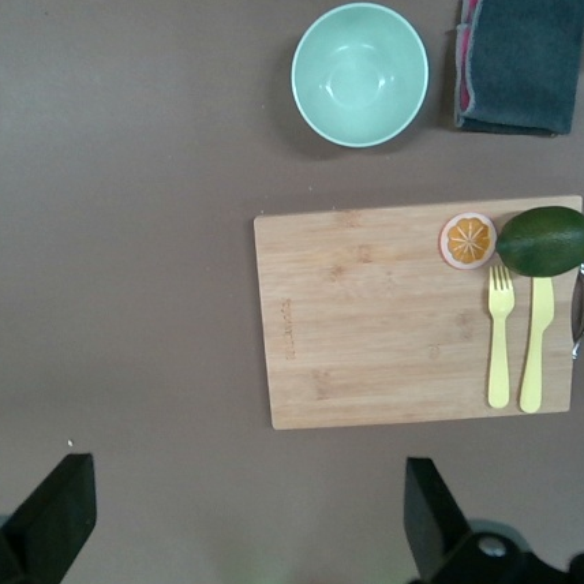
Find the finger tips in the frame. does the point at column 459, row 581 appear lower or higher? lower
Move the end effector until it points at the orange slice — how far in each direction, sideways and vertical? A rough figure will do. right by 8 inches / up by 2 inches
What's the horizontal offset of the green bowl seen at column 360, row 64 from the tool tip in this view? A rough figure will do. right by 3 inches
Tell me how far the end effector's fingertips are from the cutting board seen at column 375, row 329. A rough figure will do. ~16 inches
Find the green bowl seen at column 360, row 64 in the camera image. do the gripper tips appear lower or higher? lower
